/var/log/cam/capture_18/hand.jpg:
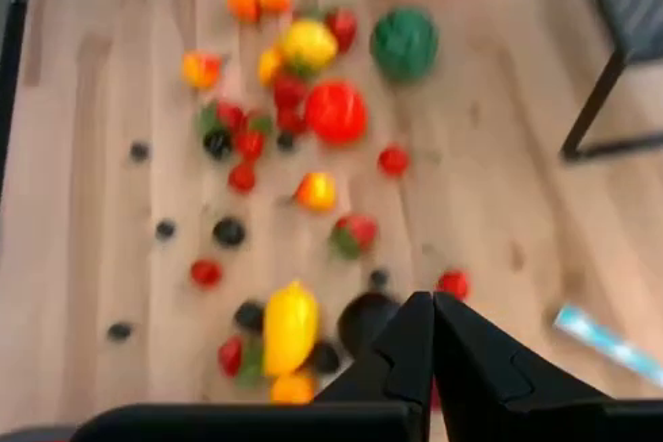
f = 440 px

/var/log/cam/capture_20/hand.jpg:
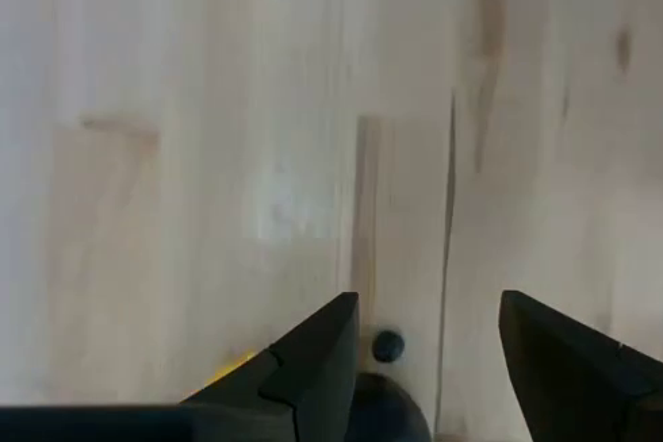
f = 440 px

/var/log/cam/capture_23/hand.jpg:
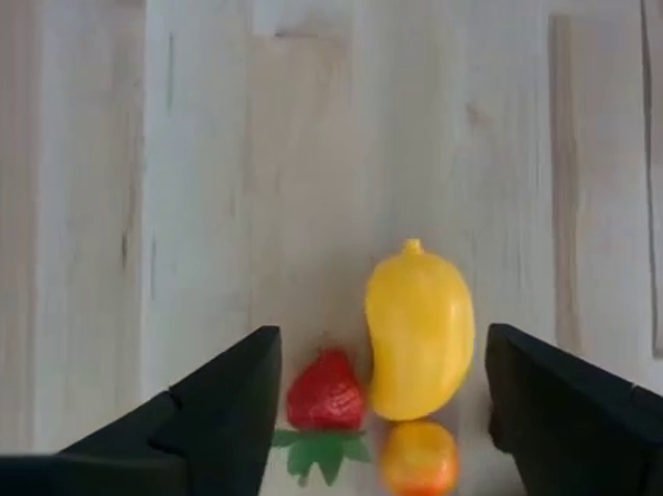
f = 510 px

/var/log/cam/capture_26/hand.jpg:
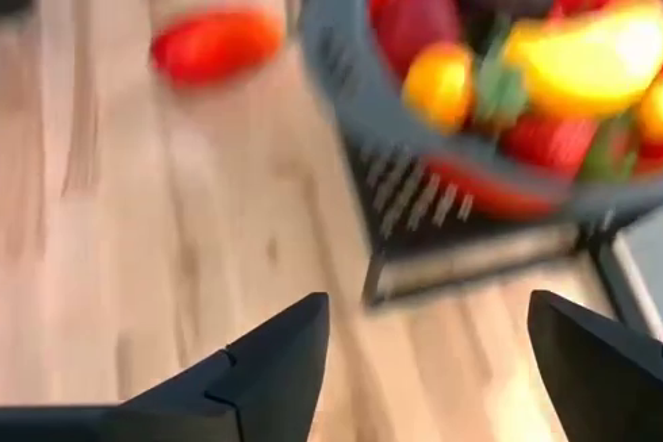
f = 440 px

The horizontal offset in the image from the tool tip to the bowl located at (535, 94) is 2 inches to the right.
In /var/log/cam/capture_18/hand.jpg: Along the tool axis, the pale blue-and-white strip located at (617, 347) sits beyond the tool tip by 7 inches.
